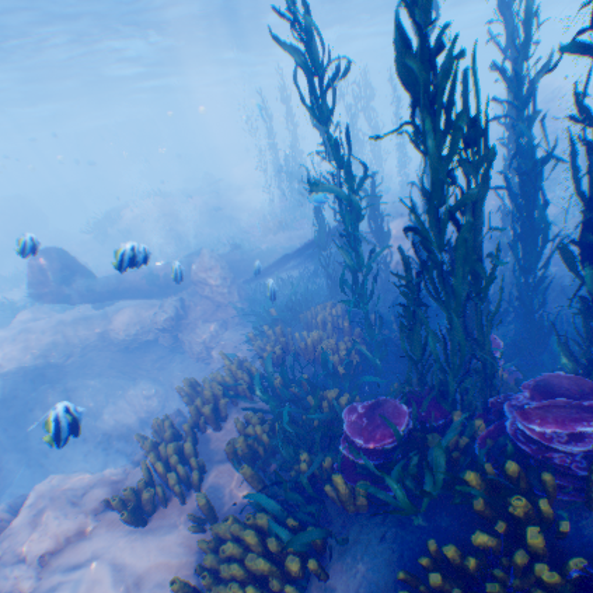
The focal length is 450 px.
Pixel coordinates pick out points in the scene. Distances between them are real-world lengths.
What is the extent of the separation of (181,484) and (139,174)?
178 feet

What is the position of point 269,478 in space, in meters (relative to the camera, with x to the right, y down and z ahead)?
(-0.37, 2.66, 6.24)

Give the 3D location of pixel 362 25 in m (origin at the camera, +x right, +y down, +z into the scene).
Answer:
(5.88, -22.91, 41.50)

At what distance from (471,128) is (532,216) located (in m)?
3.42

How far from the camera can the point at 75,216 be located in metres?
54.3

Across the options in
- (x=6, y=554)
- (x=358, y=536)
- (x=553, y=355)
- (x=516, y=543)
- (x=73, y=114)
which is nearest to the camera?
(x=516, y=543)

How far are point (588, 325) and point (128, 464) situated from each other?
781cm

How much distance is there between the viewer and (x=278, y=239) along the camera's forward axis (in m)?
22.7

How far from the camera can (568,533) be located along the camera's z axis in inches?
157

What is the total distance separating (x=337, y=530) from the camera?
17.4 ft

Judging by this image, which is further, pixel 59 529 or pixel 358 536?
pixel 59 529

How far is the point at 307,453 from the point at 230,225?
27.4 m

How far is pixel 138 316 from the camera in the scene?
633 inches

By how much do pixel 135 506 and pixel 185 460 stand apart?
104 cm

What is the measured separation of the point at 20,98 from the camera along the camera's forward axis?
133ft

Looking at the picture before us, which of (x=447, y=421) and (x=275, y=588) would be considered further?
(x=447, y=421)

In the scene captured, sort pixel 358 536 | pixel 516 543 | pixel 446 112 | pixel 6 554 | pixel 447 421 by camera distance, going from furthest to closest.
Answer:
pixel 6 554, pixel 447 421, pixel 358 536, pixel 446 112, pixel 516 543

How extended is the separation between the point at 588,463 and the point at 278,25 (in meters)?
37.7

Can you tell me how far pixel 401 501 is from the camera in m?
4.32

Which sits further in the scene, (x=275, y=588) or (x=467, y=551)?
(x=275, y=588)

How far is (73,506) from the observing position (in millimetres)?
7258

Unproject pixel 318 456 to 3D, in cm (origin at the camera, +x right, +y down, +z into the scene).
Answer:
(32, 226, 604)

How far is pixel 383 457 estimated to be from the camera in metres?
5.01
